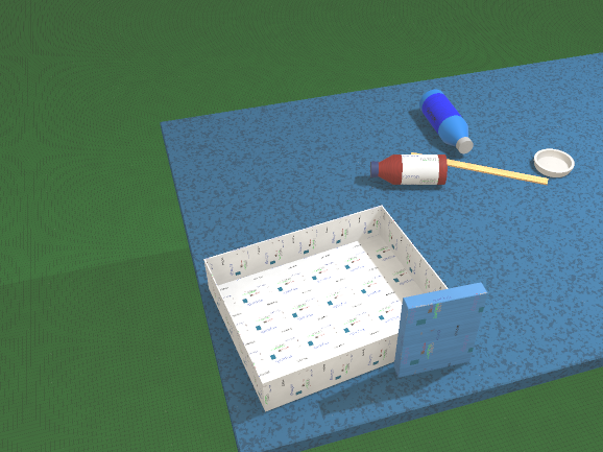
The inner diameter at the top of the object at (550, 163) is 6.5 cm.
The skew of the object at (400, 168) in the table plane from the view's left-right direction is 1 deg.
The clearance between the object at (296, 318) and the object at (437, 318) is 0.8 cm.
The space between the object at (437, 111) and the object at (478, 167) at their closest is 1.6 cm.
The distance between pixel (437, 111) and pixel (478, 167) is 14.7 cm.
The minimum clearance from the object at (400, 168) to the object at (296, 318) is 12.1 cm.
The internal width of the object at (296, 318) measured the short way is 24.2 cm.
